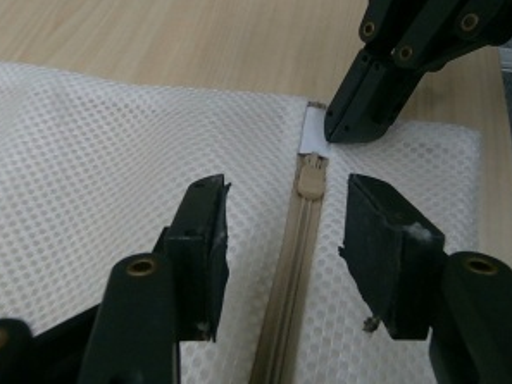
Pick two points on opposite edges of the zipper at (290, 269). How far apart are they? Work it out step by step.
Physical size ≈ 1.2 cm
Opposite edges: (277, 267), (308, 273)
Size in the image = √((308 − 277)² + (273 − 267)²) = 32 px
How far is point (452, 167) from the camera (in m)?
0.156
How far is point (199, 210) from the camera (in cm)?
8.2
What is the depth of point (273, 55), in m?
0.212
